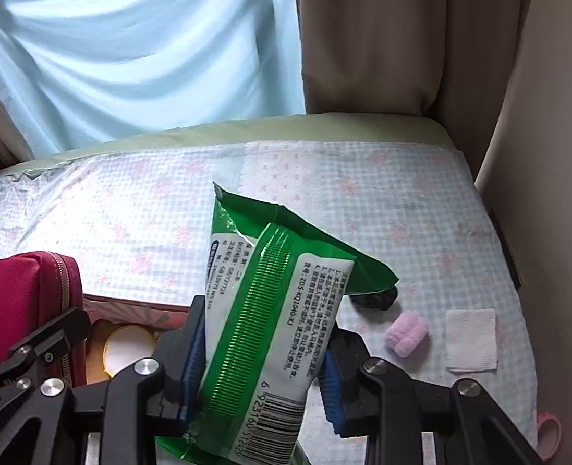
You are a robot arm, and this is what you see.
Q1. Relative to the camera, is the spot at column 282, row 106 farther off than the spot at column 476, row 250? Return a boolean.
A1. true

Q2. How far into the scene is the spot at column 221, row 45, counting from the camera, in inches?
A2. Somewhere near 34.1 inches.

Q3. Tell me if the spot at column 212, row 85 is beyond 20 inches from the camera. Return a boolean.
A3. true

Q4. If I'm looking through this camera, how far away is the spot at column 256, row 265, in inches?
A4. That's 3.9 inches.

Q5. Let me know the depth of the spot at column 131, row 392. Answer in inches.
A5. The depth is 2.5 inches.

